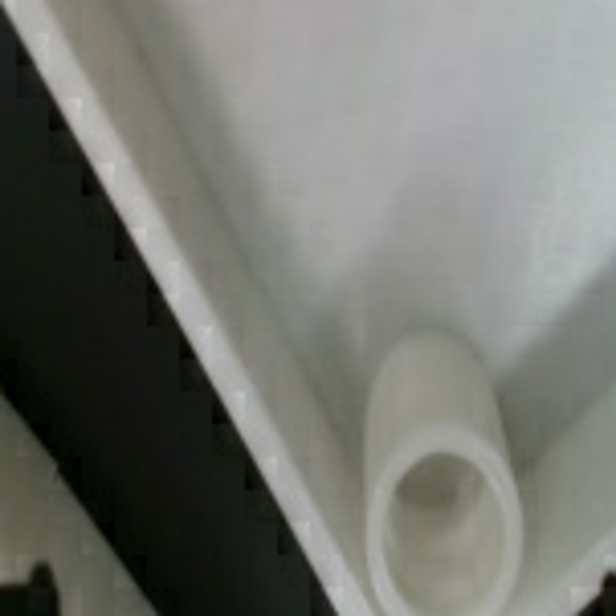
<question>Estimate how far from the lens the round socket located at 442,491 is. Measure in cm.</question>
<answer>About 16.6 cm.</answer>
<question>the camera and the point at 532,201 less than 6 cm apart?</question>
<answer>No.</answer>
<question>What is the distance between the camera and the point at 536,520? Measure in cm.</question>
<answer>I'd say 15.9 cm.</answer>
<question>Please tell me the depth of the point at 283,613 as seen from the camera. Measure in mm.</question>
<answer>180 mm.</answer>
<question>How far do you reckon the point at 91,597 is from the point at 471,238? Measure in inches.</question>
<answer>That's roughly 4.2 in.</answer>
